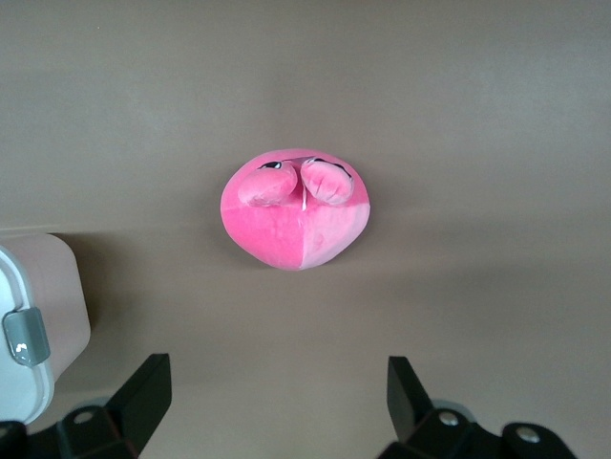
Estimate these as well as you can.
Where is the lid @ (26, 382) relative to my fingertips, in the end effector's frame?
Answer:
Left: 0.309 m, down: 0.142 m, forward: 0.243 m
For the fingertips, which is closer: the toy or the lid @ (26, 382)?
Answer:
The toy
